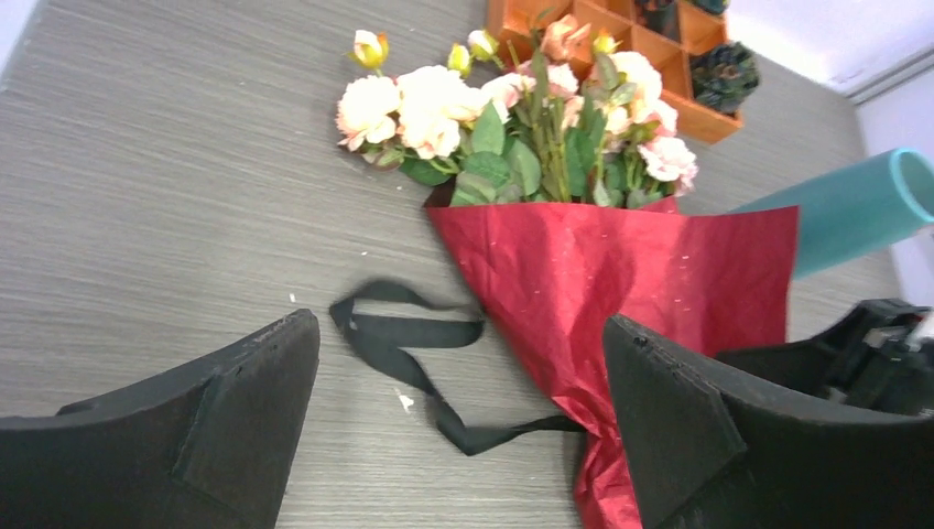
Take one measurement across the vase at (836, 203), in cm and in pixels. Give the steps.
True span ≈ 7.8 cm
Edge pixels: (826, 174), (857, 257)
Apparent span = sqrt((857 - 826)^2 + (257 - 174)^2) = 89 px
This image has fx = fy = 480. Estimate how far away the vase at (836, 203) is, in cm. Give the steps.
Depth = focal length * true span / apparent span = 480 * 7.8 / 89 = 42.1 cm
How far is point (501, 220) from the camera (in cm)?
40.0
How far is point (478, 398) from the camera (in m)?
0.407
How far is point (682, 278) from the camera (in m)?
0.418
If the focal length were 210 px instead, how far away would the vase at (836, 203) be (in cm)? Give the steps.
Depth = focal length * true span / apparent span = 210 * 7.8 / 89 = 18.4 cm
